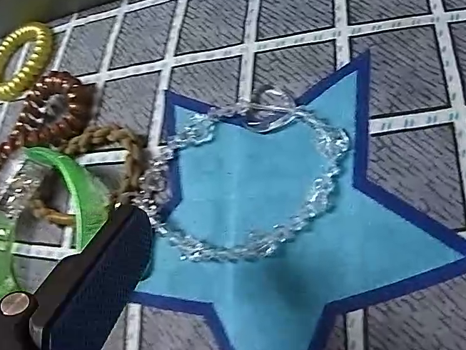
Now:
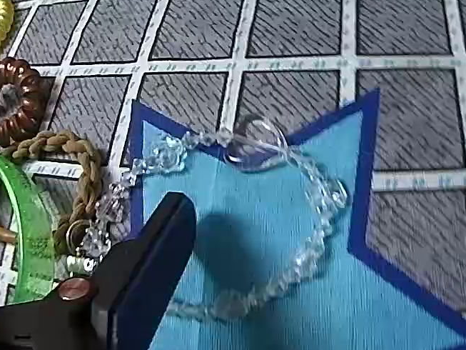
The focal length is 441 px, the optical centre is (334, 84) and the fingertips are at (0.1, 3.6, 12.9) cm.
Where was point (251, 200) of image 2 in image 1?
[269, 154]
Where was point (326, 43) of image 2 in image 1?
[322, 20]
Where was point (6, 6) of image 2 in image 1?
[43, 32]
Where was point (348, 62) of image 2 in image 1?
[341, 32]
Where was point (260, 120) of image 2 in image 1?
[271, 89]
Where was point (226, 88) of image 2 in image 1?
[241, 68]
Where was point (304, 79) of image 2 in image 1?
[306, 51]
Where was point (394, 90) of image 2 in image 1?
[382, 49]
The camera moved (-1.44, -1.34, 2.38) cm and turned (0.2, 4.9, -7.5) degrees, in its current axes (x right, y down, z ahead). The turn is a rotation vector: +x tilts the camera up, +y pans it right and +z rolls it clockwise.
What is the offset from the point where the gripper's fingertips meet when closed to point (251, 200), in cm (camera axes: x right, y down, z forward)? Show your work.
Match in image 1: (269, 154)
Lens distortion: small
Corrected for the turn = (269, 154) rotated by (-0.2, -4.9, 7.5) degrees = (221, 145)
Parallax in y = 145 - 200 = -55 px
Pixels from centre = 145 - 84 = 61 px
Depth = (focal length * move down - pixels from centre * move ahead) / parallax = (441 * (-1.34) - 61 * 2.38) / (-55) = (-590.94 - 145.18) / (-55) = -736.12 / (-55) = 13.4 cm
Right of the camera: about -2.6 cm
Down from the camera: about 3.7 cm
From the fingertips = (right, down, depth) - fingertips = (-2.6, 3.7, 13.4) - (0.1, 3.6, 12.9) = (-2.7, 0.1, 0.5) cm
Would closing now pinch that exact spot? maybe
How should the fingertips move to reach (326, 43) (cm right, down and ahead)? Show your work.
Match in image 1: (322, 20)
Lens distortion: small
Corrected for the turn = (322, 20) rotated by (-0.2, -4.9, 7.5) degrees = (293, 18)
Parallax in x = 293 - 326 = -33 px
Pixels from centre = 293 - 334 = -41 px
Depth = (focal length * move right - pixels from centre * move ahead) / parallax = (441 * (-1.44) - (-41) * 2.38) / (-33) = (-635.04 - (-97.58)) / (-33) = -537.46 / (-33) = 16.3 cm
Right of the camera = (x - centre x) * depth / focal length = (326 - 334) * 16.3 / 441 = -0.3 cm
Down from the camera = (y - centre y) * depth / focal length = (43 - 84) * 16.3 / 441 = -1.5 cm
From the fingertips = (right, down, depth) - fingertips = (-0.3, -1.5, 16.3) - (0.1, 3.6, 12.9) = (-0.4, -5.1, 3.4) cm
Would closing now pinch that exact spot? no
